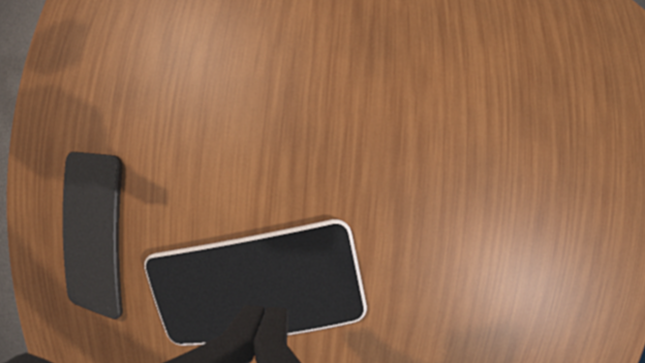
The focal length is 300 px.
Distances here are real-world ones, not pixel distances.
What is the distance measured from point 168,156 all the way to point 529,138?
29.0 cm

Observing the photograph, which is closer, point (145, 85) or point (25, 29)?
point (145, 85)

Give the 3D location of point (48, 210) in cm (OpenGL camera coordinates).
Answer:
(-26.3, -2.8, -20.4)

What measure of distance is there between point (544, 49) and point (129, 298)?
43.6cm

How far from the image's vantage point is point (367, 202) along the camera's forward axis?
0.686 feet

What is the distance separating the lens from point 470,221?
21.0cm

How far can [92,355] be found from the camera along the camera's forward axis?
204 mm

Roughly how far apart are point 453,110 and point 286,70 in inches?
5.05

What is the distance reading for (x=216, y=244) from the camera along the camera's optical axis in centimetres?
20.0

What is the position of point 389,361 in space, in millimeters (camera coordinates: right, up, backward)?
(53, -145, -209)

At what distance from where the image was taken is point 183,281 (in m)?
0.198

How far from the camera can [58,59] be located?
204mm

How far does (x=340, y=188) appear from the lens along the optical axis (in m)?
0.209

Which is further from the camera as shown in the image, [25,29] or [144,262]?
[25,29]

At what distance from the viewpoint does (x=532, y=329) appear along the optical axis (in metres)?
0.211

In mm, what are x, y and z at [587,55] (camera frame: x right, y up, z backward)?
(284, 136, -214)

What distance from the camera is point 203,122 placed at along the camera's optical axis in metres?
0.207

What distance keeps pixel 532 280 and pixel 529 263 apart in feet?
0.060

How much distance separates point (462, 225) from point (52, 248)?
36.9cm

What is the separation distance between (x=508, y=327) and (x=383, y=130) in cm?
20.6
